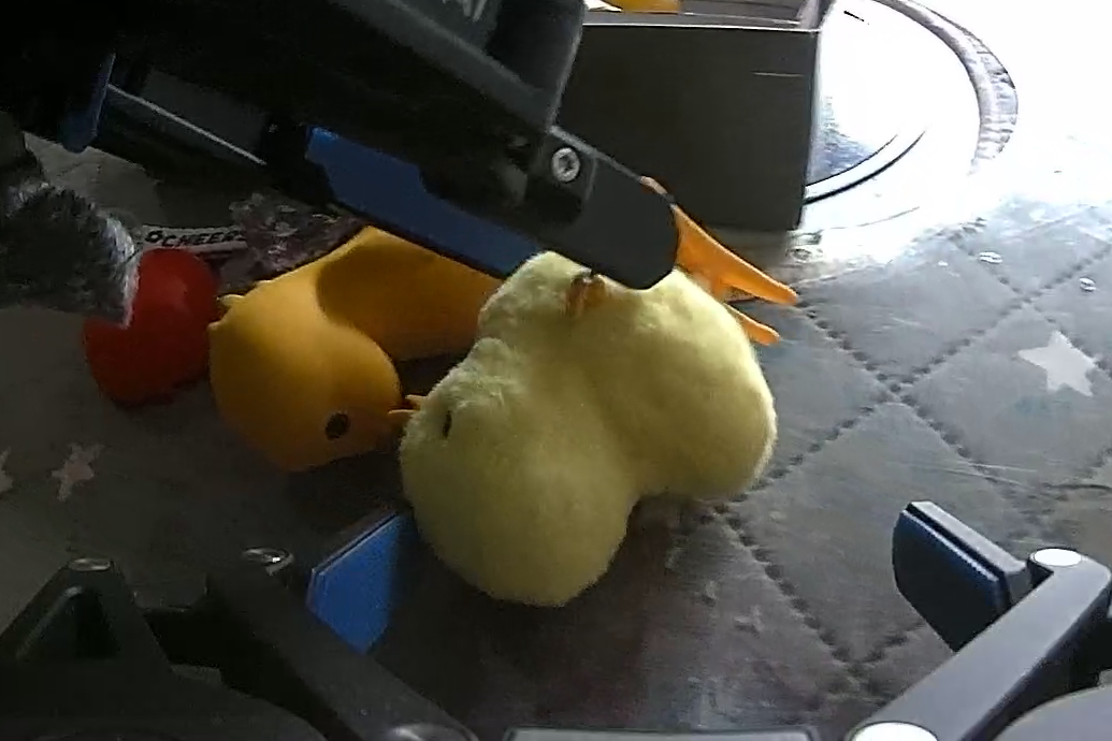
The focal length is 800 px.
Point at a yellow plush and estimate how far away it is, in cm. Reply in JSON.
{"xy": [595, 396], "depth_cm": 14.8}
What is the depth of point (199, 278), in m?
0.220
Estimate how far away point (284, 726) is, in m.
0.055
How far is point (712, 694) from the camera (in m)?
0.145
